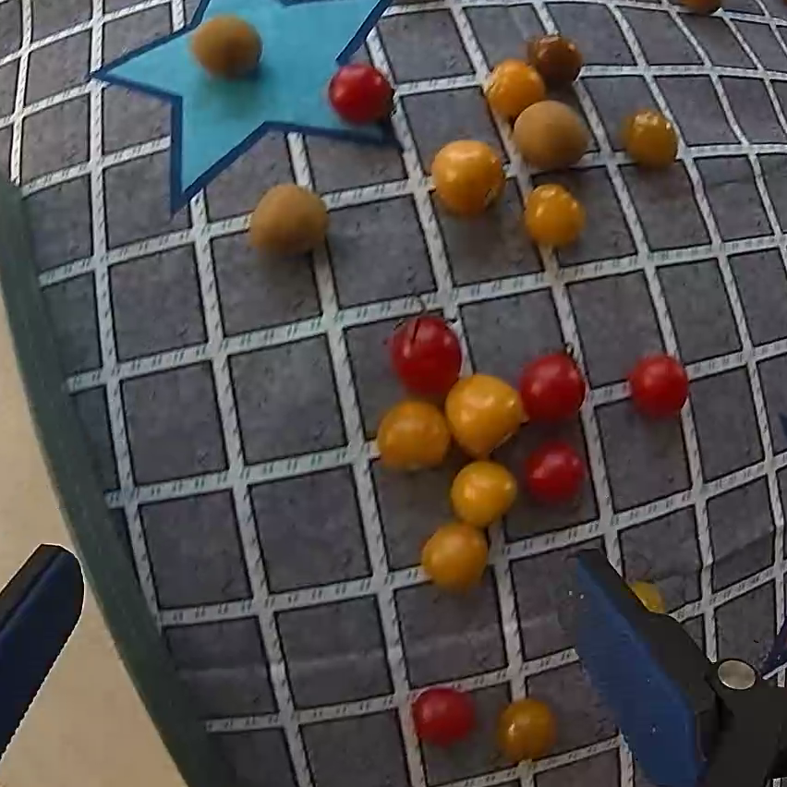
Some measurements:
Judging by the image, how wide do you think the red cherry tomato @ (426, 345) is, in centimetres?

2.1 centimeters

Tell me the distance from the viewpoint to the red cherry tomato @ (426, 345). Give it in centimetres.

16.8 centimeters

Quick one: the red fruit @ (441, 712) or the blue star @ (308, 37), which is farther out from the camera?

the blue star

